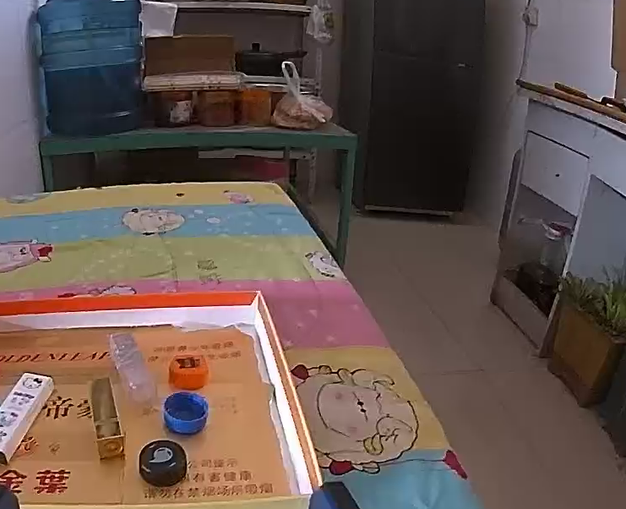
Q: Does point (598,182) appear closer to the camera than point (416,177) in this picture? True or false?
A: True
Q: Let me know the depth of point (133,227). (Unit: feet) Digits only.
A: 2.2
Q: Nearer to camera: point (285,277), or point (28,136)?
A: point (285,277)
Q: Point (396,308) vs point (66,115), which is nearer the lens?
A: point (66,115)
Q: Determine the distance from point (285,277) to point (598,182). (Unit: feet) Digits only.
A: 3.7
